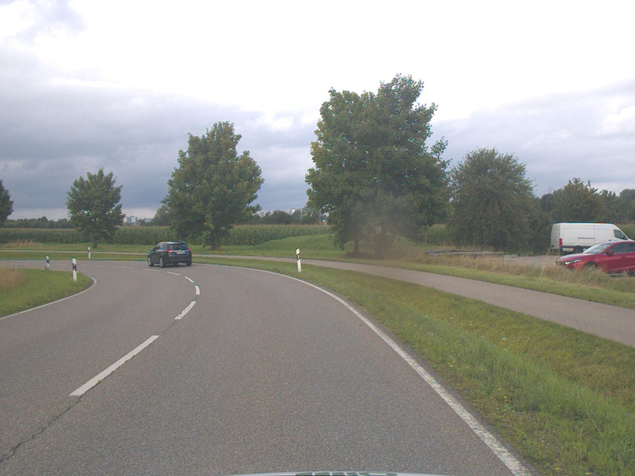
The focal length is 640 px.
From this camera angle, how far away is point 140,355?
27.4 feet

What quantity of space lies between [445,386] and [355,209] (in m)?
32.3

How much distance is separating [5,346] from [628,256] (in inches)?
966

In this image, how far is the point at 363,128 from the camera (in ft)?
130

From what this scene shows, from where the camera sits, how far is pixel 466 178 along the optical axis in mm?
51450

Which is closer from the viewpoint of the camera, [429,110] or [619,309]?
[619,309]

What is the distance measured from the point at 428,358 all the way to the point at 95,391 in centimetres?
394

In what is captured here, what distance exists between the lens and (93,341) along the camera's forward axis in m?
9.59

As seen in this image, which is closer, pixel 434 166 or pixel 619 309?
pixel 619 309

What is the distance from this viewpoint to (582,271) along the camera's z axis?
24.3 metres

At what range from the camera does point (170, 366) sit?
25.0 feet

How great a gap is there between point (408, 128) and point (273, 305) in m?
30.0

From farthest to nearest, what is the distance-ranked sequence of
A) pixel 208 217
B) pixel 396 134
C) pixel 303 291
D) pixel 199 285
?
pixel 208 217
pixel 396 134
pixel 199 285
pixel 303 291

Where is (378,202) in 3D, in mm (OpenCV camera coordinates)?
(3703, -2019, 38715)

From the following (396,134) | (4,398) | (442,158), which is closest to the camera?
(4,398)

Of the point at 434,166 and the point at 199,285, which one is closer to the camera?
the point at 199,285

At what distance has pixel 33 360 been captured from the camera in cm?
802

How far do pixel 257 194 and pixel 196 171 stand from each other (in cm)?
710

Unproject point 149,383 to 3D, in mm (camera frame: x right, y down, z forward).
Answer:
(-1767, 1460, 6743)

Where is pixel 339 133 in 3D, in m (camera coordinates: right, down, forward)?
(1.47, -6.72, 43.07)

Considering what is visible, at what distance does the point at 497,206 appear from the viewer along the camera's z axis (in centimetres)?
5028

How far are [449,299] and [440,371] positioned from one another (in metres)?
9.98

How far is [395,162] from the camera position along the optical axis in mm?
38354
